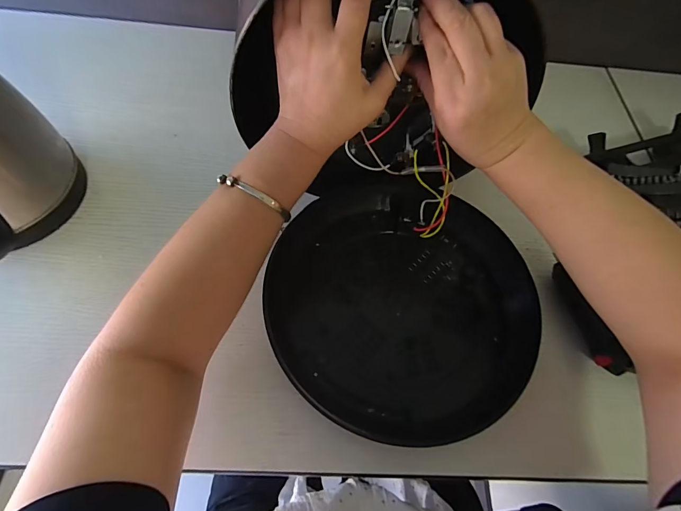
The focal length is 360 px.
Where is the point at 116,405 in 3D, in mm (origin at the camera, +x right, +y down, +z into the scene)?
(-130, 87, 211)

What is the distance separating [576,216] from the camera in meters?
0.263

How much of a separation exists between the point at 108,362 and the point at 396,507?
22.7 cm

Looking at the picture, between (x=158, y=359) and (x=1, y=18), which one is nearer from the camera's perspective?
(x=158, y=359)

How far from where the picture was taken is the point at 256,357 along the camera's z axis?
13.54 inches

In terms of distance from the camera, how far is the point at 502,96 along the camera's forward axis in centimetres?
25.7

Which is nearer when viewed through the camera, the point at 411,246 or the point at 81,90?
the point at 411,246

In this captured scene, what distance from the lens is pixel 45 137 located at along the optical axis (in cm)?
35.6

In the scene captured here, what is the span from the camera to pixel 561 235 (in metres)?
0.279

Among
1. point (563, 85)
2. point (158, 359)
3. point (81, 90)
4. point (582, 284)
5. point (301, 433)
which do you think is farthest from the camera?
point (563, 85)

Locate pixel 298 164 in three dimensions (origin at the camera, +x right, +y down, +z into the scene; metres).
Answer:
(-0.032, -0.071, 0.281)

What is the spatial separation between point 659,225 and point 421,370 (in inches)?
8.35

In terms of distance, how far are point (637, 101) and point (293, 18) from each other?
626mm

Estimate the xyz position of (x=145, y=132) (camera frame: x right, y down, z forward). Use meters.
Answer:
(-0.252, -0.158, 0.468)

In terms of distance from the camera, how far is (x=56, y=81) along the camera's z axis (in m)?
0.497

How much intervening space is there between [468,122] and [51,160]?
0.394 m

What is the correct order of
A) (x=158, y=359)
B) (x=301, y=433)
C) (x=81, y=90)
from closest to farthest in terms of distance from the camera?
(x=158, y=359) → (x=301, y=433) → (x=81, y=90)

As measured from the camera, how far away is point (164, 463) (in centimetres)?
21.3

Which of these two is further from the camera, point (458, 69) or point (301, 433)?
point (301, 433)

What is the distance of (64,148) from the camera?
1.232ft

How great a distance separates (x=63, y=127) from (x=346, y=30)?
404 mm

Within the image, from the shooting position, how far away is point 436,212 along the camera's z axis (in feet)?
1.251

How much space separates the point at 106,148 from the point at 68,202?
0.307 ft
